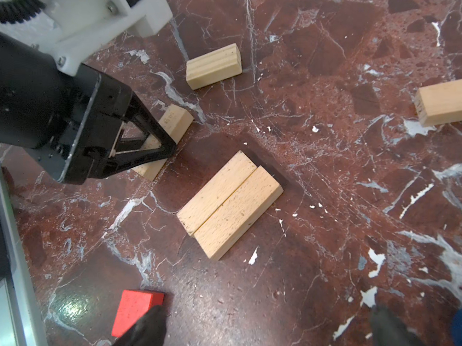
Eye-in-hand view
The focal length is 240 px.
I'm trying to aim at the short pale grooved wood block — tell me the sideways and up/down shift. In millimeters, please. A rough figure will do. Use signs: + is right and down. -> [-52, -74]
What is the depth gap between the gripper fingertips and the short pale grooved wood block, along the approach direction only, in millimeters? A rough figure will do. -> 218
